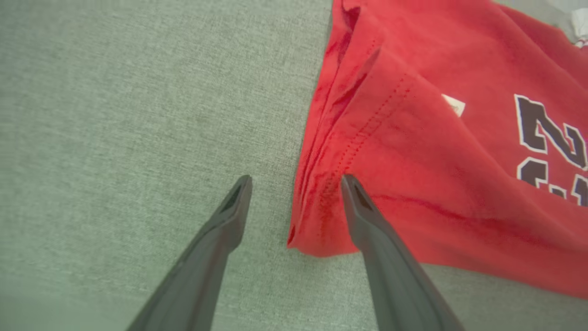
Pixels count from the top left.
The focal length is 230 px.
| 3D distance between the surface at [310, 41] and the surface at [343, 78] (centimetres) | 3.3 |
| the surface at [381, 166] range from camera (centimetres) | 12.4 |
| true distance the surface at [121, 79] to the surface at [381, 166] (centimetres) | 14.7 |
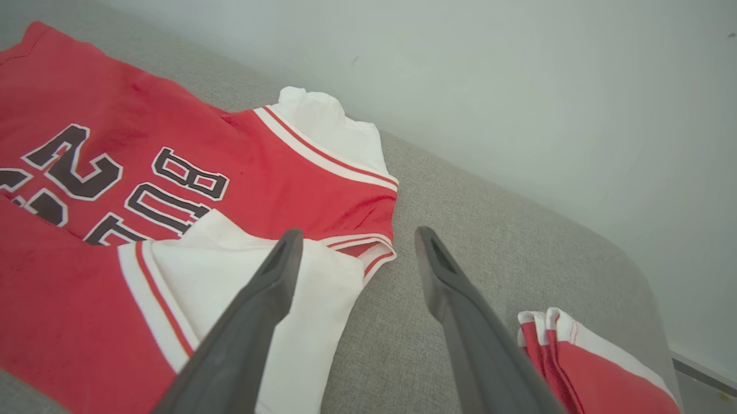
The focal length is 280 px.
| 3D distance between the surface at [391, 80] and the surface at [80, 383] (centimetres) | 46.5 |
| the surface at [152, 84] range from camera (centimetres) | 25.1 |
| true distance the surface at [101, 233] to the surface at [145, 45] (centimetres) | 27.1 |
